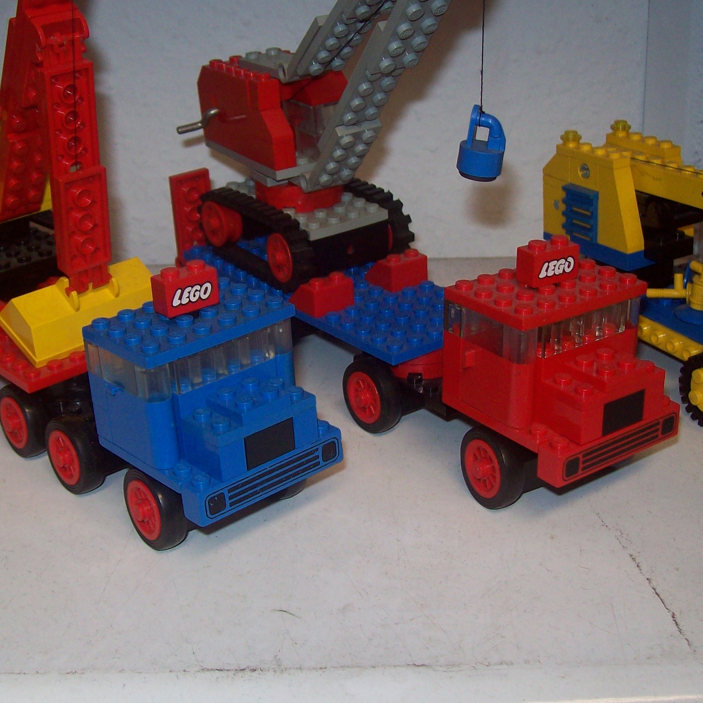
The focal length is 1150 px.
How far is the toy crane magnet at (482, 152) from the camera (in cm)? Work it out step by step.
Opposite edges: (480, 105), (468, 178)
Physical size ≈ 2.0 cm
Apparent size = √((480 - 468)² + (178 - 105)²) = 74 px
Distance = focal length · physical size / apparent size = 1150 · 2.0 / 74 = 31.1 cm
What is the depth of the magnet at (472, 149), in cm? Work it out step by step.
Opposite edges: (481, 106), (469, 179)
Physical size ≈ 2.0 cm
Apparent size = √((481 - 469)² + (179 - 106)²) = 74 px
Distance = focal length · physical size / apparent size = 1150 · 2.0 / 74 = 31.1 cm
